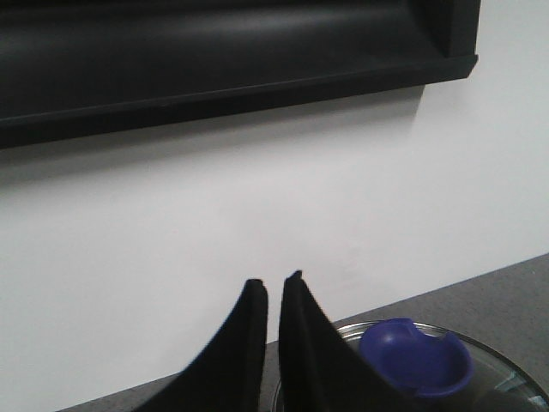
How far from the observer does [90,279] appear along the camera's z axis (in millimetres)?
434

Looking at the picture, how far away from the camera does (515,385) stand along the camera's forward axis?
0.277 metres

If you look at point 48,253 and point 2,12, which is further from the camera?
point 48,253

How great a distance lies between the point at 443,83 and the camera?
52.1 centimetres

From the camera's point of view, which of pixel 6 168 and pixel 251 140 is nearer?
pixel 6 168

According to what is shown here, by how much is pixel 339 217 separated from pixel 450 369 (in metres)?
0.296

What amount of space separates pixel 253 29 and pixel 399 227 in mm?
316

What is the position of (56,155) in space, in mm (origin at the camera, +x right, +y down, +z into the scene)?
(-201, -30, 392)

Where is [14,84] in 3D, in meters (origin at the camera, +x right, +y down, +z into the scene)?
(-0.198, -0.079, 0.325)

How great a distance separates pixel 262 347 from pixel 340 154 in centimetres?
42.5

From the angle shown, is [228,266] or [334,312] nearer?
[228,266]

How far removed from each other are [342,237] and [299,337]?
46.0 centimetres

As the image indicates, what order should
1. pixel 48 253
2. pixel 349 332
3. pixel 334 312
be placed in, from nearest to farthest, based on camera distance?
pixel 349 332 → pixel 48 253 → pixel 334 312

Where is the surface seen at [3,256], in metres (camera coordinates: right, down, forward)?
(-0.254, 0.063, 0.399)

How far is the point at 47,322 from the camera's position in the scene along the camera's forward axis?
0.432 meters

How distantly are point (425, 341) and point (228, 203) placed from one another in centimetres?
26.4

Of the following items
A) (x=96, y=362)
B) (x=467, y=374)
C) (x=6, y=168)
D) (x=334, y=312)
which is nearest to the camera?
(x=467, y=374)

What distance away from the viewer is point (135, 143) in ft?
1.356

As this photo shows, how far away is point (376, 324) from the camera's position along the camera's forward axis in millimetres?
262

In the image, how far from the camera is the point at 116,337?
0.464 metres

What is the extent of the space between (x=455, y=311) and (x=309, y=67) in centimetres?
38.1

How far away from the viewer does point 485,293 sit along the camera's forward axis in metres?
0.590

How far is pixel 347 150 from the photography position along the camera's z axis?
19.68 inches
